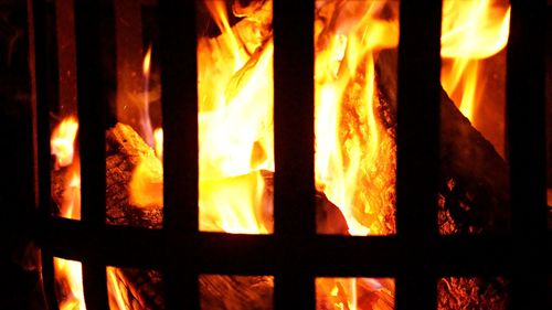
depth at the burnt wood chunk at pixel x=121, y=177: 908 mm
